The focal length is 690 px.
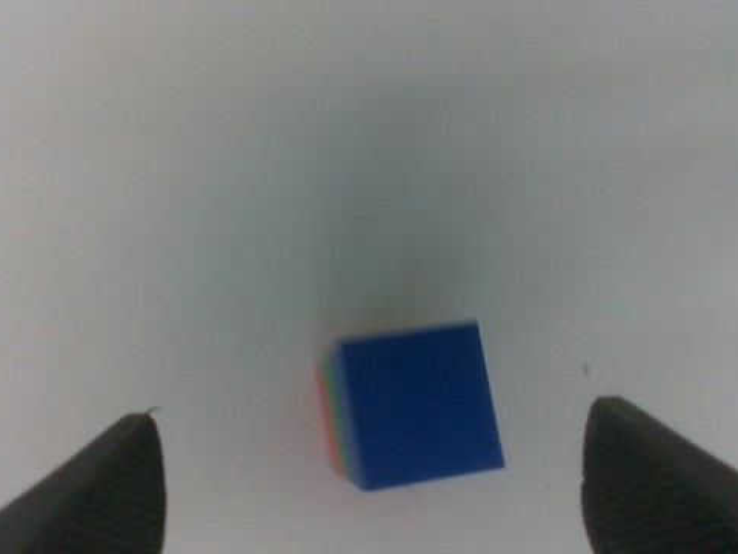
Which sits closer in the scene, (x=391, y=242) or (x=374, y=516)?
(x=374, y=516)

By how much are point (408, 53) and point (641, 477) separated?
0.344 m

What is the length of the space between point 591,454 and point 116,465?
0.245 ft

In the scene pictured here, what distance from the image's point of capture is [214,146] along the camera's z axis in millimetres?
381

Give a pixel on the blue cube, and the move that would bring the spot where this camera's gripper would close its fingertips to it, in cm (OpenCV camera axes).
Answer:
(418, 403), offset (1.5, 1.6, 12.9)

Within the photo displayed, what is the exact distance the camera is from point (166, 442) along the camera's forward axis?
35.0cm

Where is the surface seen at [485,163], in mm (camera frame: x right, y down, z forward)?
(66, -64, 395)

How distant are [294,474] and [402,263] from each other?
12.4cm

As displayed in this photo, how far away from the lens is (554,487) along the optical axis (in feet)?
1.200

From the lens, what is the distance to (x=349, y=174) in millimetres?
387

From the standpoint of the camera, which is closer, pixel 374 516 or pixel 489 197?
pixel 374 516

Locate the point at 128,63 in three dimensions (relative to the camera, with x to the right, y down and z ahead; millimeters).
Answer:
(-133, -118, 385)

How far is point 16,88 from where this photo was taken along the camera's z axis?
0.376m

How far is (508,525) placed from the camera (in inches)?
14.16

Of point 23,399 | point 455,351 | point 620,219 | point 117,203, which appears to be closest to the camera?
point 455,351

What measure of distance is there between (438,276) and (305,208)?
0.269ft

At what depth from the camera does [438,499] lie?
0.358 metres

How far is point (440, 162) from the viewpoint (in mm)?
393
